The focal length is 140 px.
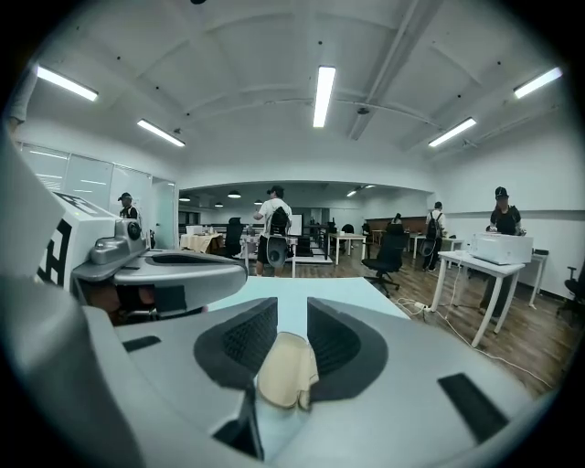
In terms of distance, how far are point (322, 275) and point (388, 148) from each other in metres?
3.741

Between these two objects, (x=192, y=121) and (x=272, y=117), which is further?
(x=272, y=117)

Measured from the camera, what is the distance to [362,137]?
9.812ft

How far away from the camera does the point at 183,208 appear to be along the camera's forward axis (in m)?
4.951

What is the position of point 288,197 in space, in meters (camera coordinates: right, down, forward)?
(-0.150, -1.234, 5.006)

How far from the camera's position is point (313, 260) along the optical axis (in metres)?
3.399

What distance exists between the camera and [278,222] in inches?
76.01

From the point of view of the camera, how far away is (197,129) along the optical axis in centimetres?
268.5

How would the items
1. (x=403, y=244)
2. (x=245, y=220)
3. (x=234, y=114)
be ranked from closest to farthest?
(x=403, y=244) < (x=234, y=114) < (x=245, y=220)

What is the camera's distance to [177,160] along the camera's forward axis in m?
3.208

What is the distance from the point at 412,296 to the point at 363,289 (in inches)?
74.07

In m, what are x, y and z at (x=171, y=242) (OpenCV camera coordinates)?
(-3.640, 0.344, 3.361)

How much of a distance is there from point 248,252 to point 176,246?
2.862m

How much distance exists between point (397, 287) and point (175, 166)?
239.81 inches

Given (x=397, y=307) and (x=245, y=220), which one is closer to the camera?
(x=397, y=307)

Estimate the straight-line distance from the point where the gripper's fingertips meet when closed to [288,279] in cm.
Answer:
60.7

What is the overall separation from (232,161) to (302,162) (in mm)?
1846

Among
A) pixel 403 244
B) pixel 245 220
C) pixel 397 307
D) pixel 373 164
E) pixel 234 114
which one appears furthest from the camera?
pixel 245 220

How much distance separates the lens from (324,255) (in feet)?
12.571

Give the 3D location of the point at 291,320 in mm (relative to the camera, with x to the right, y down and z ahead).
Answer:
(-4, 270, 375)

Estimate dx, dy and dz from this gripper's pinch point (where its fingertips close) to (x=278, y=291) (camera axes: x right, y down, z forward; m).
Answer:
(-0.053, 0.202, 0.452)

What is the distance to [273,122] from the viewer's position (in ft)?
9.319

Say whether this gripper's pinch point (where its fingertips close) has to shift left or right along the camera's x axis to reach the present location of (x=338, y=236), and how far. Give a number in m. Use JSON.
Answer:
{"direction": "right", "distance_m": 1.137}

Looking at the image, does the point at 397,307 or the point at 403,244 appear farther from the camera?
the point at 403,244

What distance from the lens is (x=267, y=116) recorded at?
2.611 m

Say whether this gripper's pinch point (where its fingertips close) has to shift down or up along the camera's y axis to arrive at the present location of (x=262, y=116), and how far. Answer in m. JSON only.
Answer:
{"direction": "up", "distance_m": 2.699}

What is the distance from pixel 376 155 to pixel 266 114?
2.891 meters
